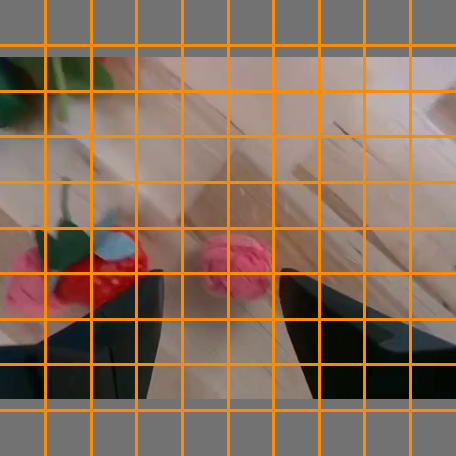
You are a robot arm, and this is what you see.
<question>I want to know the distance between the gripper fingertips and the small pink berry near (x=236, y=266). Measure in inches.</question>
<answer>0.3 inches</answer>
